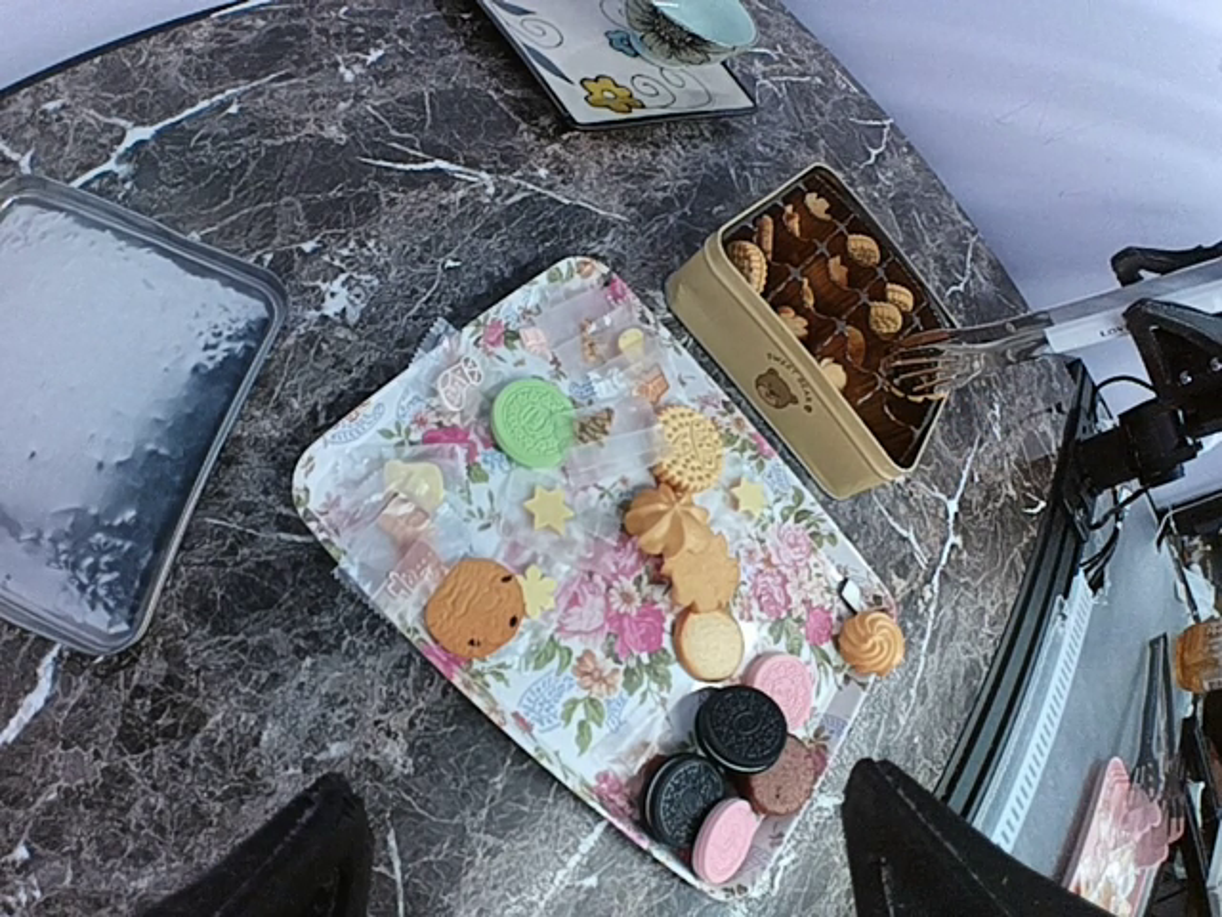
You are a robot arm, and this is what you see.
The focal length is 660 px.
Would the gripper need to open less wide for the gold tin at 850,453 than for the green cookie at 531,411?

no

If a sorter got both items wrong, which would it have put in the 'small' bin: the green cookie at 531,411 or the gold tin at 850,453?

the gold tin

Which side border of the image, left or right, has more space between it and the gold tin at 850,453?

left

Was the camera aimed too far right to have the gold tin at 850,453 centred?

no

